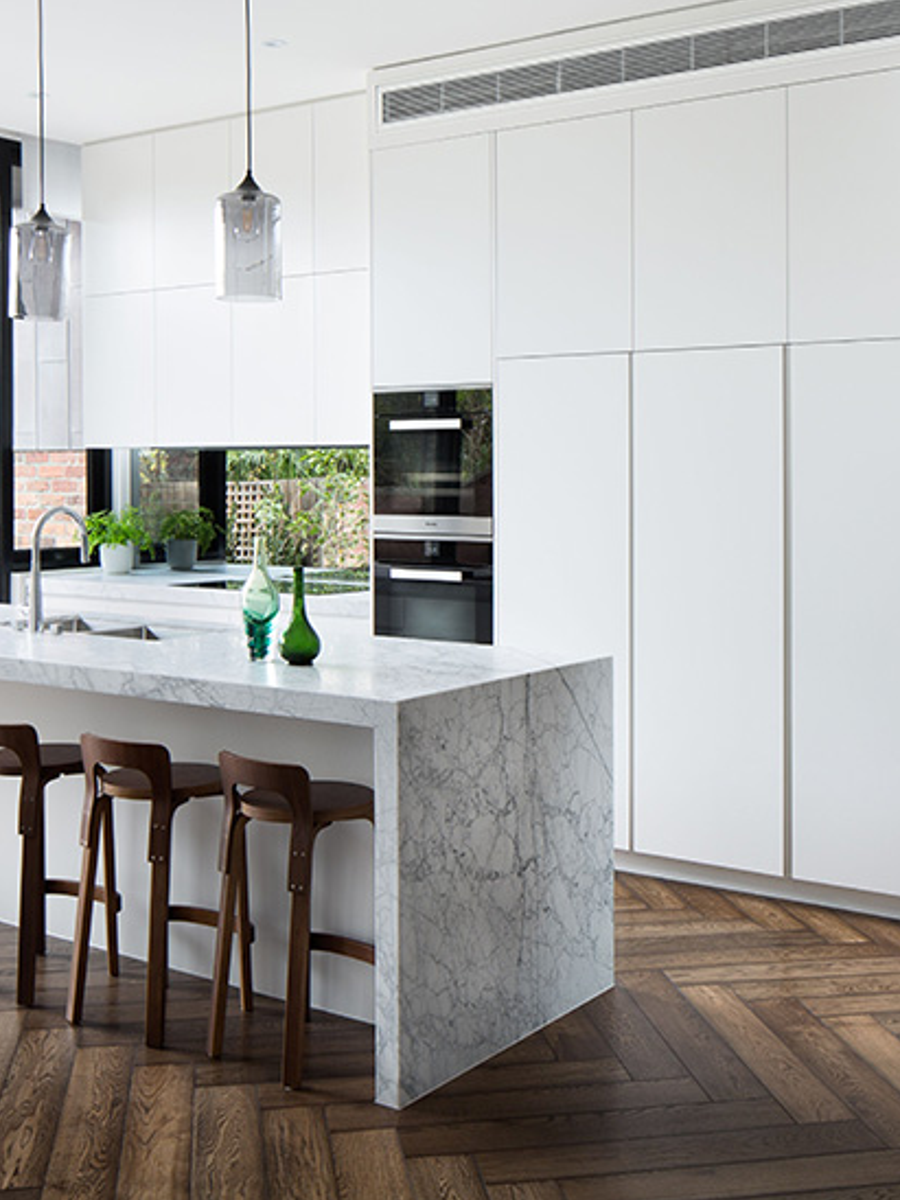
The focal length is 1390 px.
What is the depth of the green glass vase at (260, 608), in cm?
348.0
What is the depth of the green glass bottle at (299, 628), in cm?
332.0
